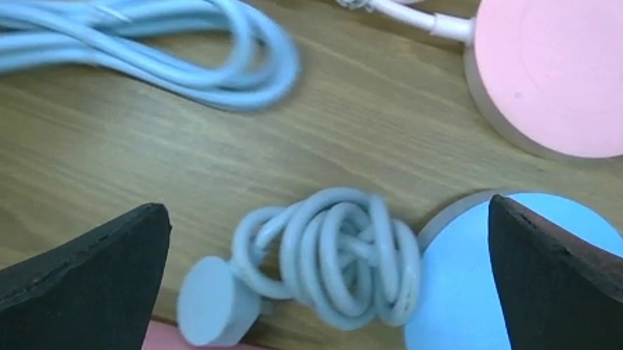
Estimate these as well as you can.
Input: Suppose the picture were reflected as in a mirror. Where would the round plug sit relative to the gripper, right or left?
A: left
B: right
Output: B: right
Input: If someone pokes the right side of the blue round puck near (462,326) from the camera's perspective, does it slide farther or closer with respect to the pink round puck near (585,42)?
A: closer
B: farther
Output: B: farther
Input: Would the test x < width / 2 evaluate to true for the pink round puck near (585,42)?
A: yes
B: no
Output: B: no
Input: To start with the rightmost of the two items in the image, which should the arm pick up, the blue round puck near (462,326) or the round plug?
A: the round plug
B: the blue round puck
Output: B: the blue round puck
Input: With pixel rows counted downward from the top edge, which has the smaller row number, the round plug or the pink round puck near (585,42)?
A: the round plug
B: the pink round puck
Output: B: the pink round puck
